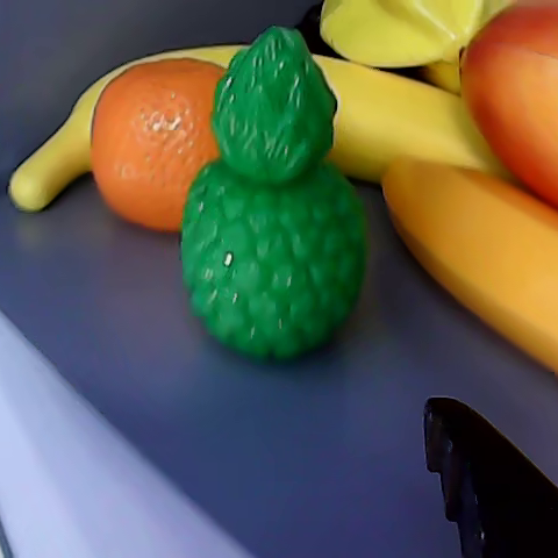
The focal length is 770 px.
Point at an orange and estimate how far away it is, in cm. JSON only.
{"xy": [151, 130], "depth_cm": 19.0}
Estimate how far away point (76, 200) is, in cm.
22.8
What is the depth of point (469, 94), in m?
0.182
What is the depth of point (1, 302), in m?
0.180
